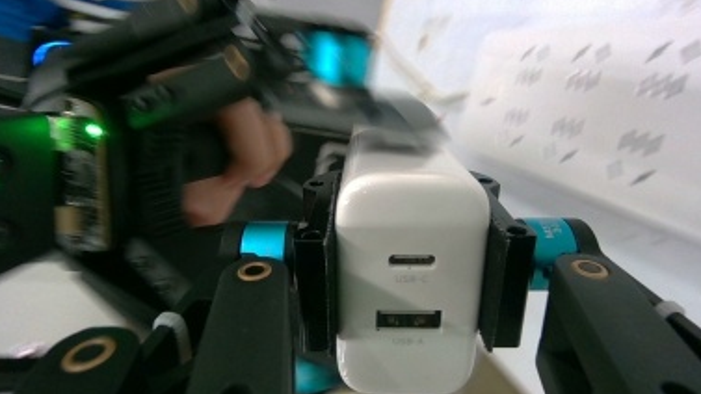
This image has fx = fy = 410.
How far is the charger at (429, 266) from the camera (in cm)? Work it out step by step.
Real size ≈ 2.9 cm
Edges: (338, 258), (481, 272)
Apparent size = sqrt((481 - 338)^2 + (272 - 258)^2) = 144 px
Distance = focal length * real size / apparent size = 410 * 2.9 / 144 = 8.3 cm
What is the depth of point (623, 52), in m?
0.189
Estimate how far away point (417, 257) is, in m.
0.079
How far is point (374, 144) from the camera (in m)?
0.114
